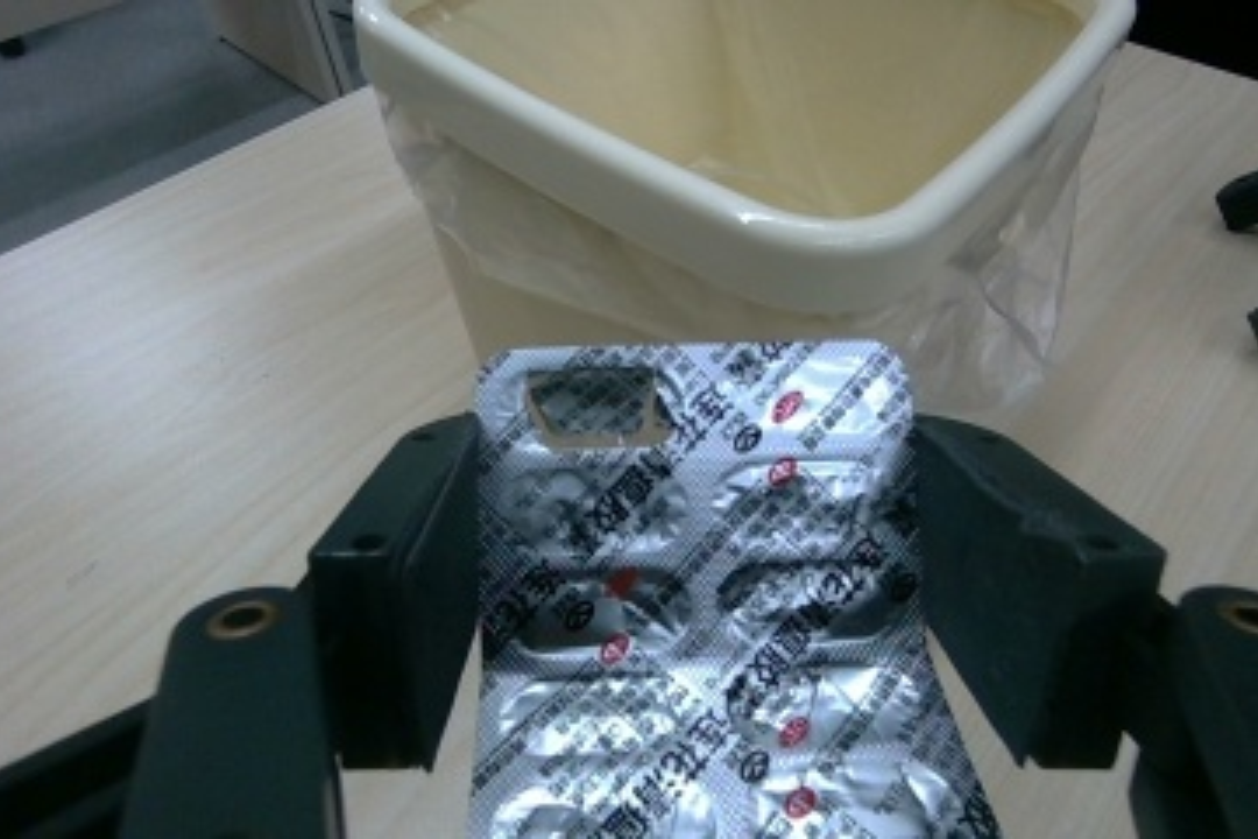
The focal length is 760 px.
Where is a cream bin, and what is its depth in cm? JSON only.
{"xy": [739, 159], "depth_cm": 31.8}
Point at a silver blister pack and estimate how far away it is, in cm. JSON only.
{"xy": [711, 592], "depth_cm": 9.4}
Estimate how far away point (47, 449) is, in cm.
29.3
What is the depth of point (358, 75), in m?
1.794
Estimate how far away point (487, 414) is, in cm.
10.1
